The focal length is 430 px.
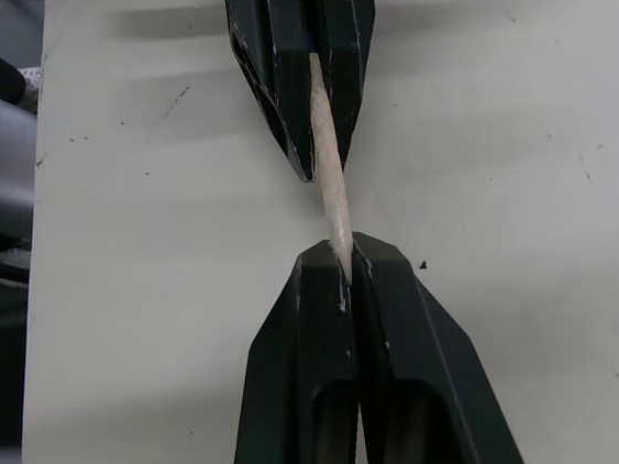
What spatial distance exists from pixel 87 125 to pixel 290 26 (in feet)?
0.260

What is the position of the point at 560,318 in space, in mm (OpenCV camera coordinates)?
(66, 23, 114)

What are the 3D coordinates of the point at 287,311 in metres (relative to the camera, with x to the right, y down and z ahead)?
(-0.004, 0.013, 0.071)

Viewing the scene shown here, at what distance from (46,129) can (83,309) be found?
0.061 meters

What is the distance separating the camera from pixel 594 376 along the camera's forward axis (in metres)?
0.109

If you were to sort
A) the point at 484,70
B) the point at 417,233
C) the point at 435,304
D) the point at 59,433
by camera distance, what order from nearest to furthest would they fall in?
the point at 435,304
the point at 59,433
the point at 417,233
the point at 484,70

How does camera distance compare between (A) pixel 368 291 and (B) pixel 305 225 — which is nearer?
(A) pixel 368 291

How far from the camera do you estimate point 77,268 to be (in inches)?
4.47

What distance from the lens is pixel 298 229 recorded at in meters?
0.120

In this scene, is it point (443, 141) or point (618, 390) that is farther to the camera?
point (443, 141)

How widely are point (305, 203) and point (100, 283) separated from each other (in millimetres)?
59

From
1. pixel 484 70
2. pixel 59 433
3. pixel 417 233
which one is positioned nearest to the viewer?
pixel 59 433

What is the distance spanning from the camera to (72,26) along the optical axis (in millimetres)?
148

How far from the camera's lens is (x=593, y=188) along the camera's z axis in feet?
0.434

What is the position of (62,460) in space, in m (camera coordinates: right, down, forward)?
(-0.056, 0.051, 0.096)

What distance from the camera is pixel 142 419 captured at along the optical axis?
0.330 ft

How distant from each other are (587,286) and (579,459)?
4.4 centimetres

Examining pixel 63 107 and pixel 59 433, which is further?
pixel 63 107

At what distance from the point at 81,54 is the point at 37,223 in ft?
0.212

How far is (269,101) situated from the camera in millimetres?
98

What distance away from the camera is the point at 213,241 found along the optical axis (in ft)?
0.386

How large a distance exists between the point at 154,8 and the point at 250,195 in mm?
90

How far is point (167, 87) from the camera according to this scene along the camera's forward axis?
141 mm
